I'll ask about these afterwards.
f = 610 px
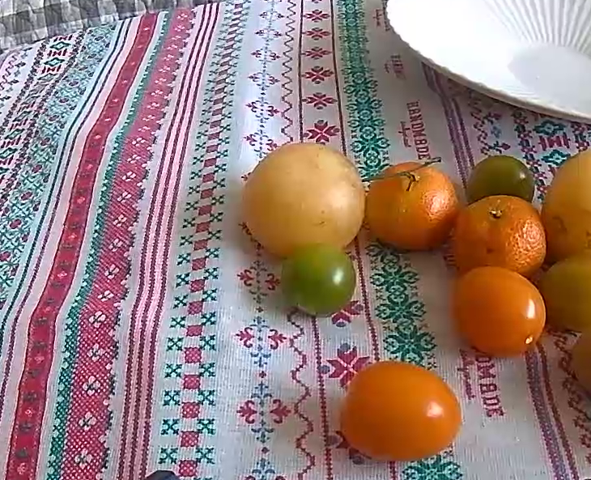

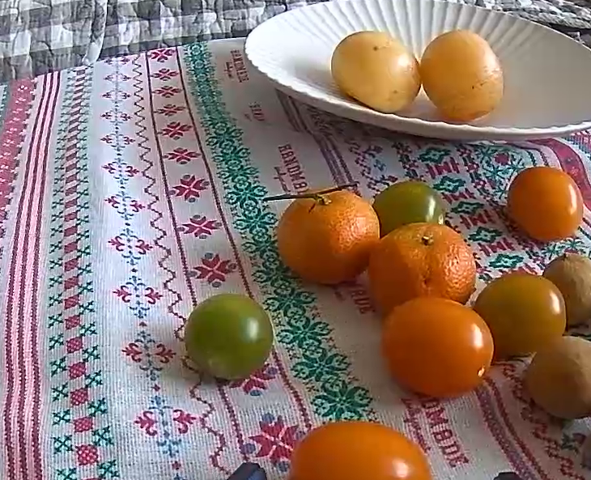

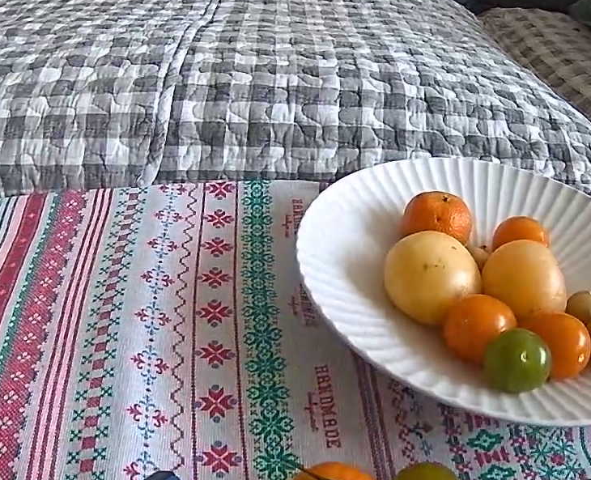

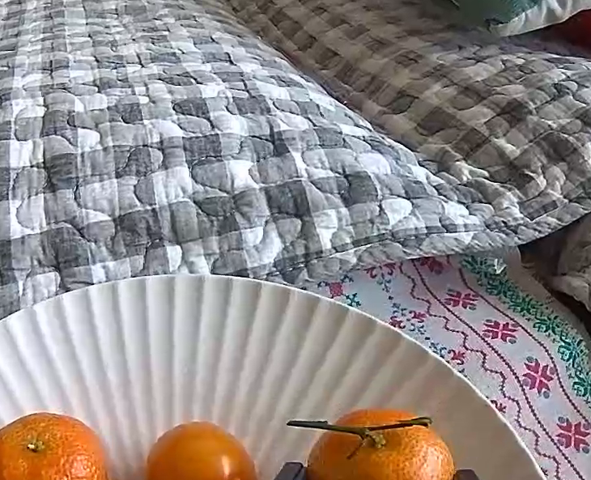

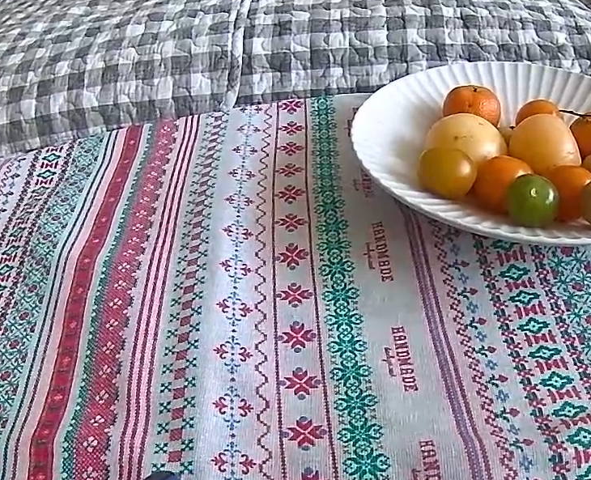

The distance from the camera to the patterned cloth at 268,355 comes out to 28.4 cm.
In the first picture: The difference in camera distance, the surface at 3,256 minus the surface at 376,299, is 4.2 cm.
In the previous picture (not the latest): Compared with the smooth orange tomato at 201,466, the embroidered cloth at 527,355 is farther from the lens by 8.3 cm.
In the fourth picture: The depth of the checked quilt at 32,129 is 25.1 cm.
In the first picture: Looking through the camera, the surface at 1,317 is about 24.6 cm away.
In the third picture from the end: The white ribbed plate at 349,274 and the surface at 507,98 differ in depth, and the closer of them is the white ribbed plate at 349,274.
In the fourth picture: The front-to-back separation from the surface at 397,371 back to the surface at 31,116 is 7.2 cm.
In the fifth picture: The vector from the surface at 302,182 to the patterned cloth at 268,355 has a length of 13.7 cm.
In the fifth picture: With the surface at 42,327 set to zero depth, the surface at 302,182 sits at 6.6 cm.
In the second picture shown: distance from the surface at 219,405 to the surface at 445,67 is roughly 21.4 cm
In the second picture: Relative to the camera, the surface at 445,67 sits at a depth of 30.4 cm.
